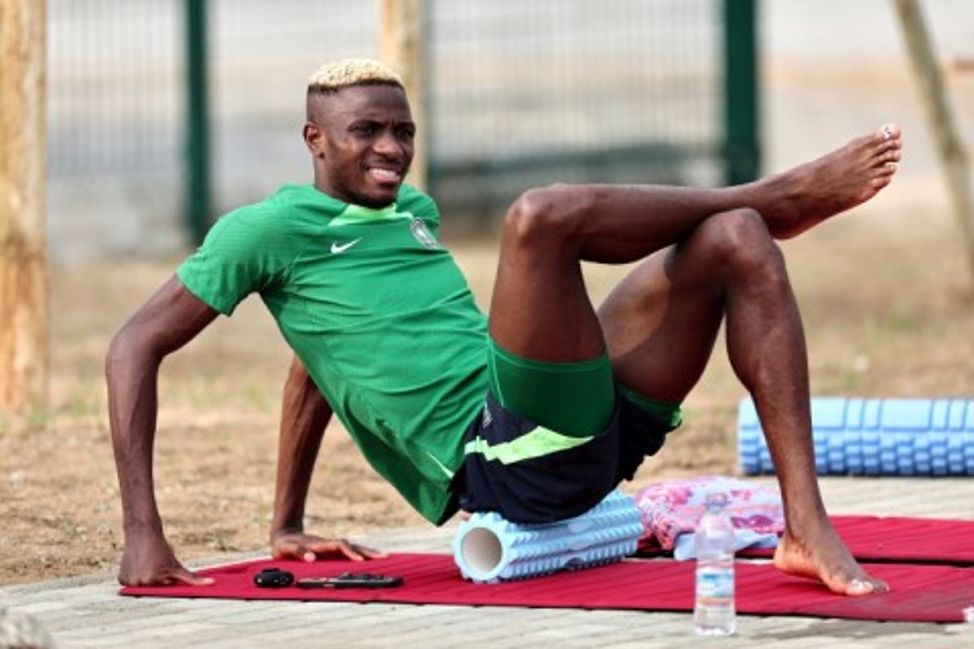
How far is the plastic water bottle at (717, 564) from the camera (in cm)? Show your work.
Opposite edges: (715, 493), (714, 635)
Physical size: about 30.8 cm
Size in pixels = sqrt((715 - 714)^2 + (635 - 493)^2) = 142 px
Focal length: about 5160 px
Distance from the camera = focal length * physical size / size in pixels = 5160 * 30.8 / 142 = 1119.2 cm
